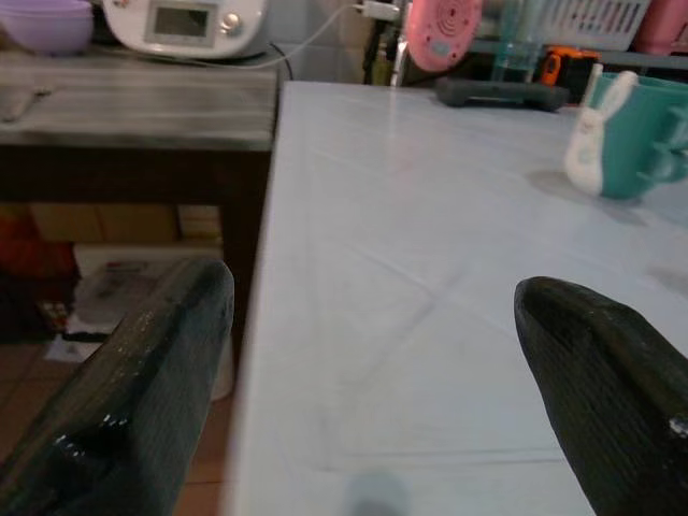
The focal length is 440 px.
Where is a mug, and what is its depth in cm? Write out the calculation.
Pixel: (636, 149)
Opposite edges: (619, 199), (642, 76)
Size in pixels = √((642 - 619)² + (199 - 76)²) = 125 px
Real size ≈ 9.6 cm
Distance = focal length · real size / size in pixels = 440 · 9.6 / 125 = 33.8 cm
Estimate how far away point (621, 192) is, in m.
0.35
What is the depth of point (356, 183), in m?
0.36
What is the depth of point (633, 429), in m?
0.06
